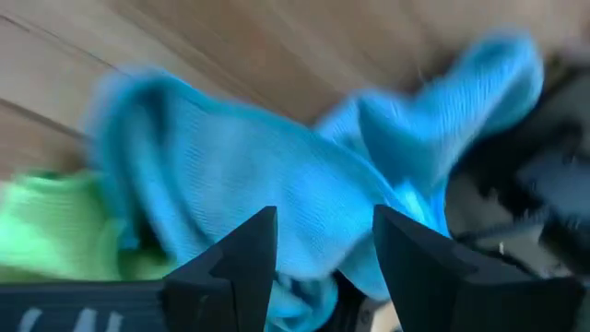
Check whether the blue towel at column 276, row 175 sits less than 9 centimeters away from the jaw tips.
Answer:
yes
